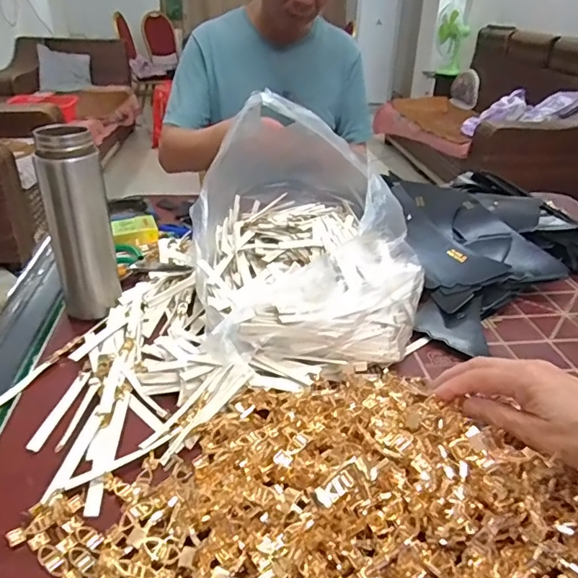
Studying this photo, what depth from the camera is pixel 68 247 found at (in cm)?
54.2

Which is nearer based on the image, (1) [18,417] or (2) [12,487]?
(2) [12,487]

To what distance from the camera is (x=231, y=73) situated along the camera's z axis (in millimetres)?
1137

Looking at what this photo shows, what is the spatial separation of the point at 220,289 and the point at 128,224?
29.7 cm

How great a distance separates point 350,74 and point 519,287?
2.483 ft

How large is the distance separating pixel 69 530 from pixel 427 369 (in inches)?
14.08

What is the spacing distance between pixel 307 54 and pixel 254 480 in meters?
1.013

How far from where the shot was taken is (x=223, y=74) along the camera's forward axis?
113.5 centimetres

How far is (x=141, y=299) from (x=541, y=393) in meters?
0.427

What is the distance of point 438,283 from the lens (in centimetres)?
65.3

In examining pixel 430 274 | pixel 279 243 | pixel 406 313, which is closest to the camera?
pixel 406 313

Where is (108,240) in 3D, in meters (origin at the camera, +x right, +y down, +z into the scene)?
(-0.201, -0.054, 0.565)

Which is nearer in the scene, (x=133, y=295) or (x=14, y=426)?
(x=14, y=426)

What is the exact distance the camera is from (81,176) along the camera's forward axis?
1.684 feet

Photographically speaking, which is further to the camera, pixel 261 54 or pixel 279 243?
pixel 261 54

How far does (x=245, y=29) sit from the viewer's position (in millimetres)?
1109

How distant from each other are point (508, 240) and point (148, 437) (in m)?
0.524

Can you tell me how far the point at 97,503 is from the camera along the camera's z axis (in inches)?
14.68

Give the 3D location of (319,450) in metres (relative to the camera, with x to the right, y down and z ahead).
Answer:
(0.023, 0.123, 0.387)

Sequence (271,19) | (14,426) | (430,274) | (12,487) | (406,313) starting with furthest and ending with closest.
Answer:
(271,19)
(430,274)
(406,313)
(14,426)
(12,487)

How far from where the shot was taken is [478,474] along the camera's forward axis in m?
0.341

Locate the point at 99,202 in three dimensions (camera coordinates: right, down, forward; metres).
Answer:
(-0.201, -0.092, 0.540)

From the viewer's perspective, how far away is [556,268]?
0.660m
